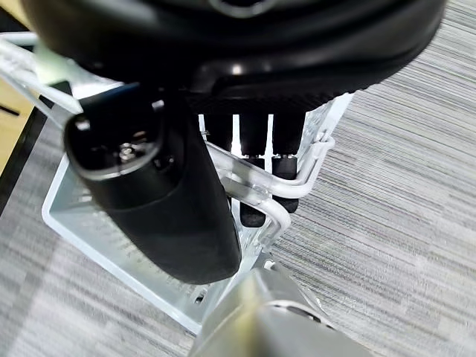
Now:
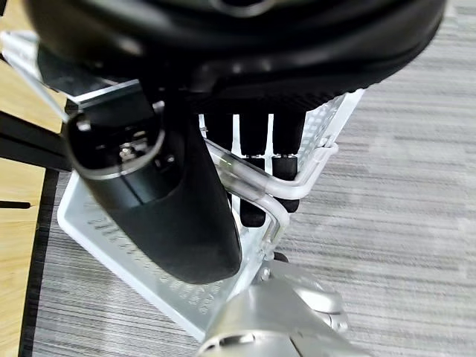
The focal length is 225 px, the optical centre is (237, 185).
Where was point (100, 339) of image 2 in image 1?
[50, 258]
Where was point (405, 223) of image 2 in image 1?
[364, 243]
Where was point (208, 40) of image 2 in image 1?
on the gripper
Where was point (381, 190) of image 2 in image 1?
[353, 204]
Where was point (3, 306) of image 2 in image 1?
out of view
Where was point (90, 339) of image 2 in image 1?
[41, 255]
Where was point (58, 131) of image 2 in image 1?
hidden
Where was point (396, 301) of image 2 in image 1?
[330, 312]
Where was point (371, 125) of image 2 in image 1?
[366, 140]
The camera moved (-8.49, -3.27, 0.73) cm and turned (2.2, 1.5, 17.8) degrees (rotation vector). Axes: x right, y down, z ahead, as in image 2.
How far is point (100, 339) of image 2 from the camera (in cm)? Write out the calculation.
In image 1: (50, 258)
Lens distortion: small
Without the rotation = (50, 258) rotated by (-2.2, -1.5, -17.8) degrees = (71, 326)
Disparity in x = 71 − 100 = -29 px
Pixels from centre = 71 − 237 = -166 px
Depth = (focal length × move right − pixels from centre × move ahead) ÷ disparity = (225 × (-8.49) − (-166) × 0.73) ÷ (-29) = (-1910.25 − (-121.18)) ÷ (-29) = -1789.07 ÷ (-29) = 61.7 cm
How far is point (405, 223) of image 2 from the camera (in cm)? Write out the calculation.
In image 1: (364, 243)
Lens distortion: small
Without the rotation = (364, 243) rotated by (-2.2, -1.5, -17.8) degrees = (370, 211)
Disparity in x = 370 − 405 = -35 px
Pixels from centre = 370 − 237 = 133 px
Depth = (focal length × move right − pixels from centre × move ahead) ÷ disparity = (225 × (-8.49) − 133 × 0.73) ÷ (-35) = (-1910.25 − 97.09) ÷ (-35) = -2007.34 ÷ (-35) = 57.4 cm
